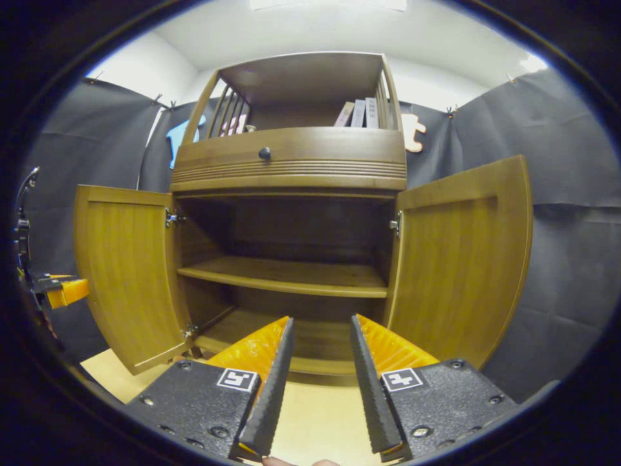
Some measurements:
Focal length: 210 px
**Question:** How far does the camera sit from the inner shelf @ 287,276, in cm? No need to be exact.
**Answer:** 46 centimetres

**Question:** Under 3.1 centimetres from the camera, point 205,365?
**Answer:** No

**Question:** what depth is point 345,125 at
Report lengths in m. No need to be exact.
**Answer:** 0.58 metres

